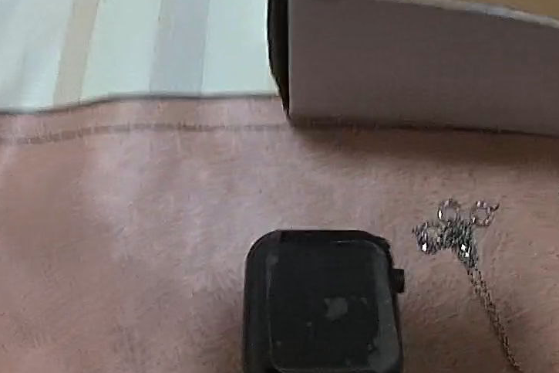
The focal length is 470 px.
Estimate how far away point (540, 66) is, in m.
0.107
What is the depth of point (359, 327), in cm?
9.2
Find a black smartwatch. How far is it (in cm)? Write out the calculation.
Pixel: (324, 342)
Edges: (245, 367), (400, 370)
Apparent size = sqrt((400 - 245)^2 + (370 - 367)^2) = 155 px
Physical size: about 3.1 cm
Depth = focal length * physical size / apparent size = 470 * 3.1 / 155 = 9.4 cm
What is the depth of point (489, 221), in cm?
14.6
